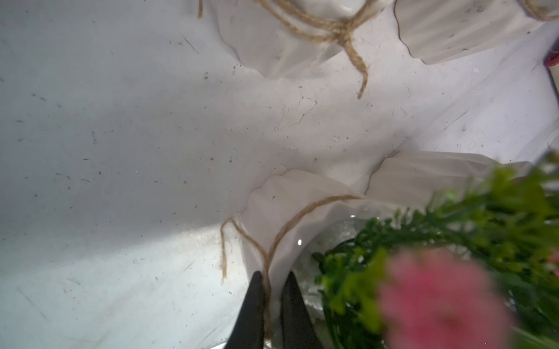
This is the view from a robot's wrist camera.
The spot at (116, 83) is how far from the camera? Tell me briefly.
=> Roughly 0.119 m from the viewpoint.
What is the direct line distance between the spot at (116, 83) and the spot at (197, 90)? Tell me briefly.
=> Roughly 0.046 m in a straight line.
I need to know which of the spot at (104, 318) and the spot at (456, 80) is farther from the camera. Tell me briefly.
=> The spot at (456, 80).
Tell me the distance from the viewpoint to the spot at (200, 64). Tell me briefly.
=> About 0.130 m from the camera.
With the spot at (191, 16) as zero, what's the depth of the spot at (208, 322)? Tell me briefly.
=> 0.037 m behind.
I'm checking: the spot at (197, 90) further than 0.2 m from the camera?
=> nope
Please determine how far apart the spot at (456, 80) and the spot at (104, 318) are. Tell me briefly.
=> approx 0.359 m
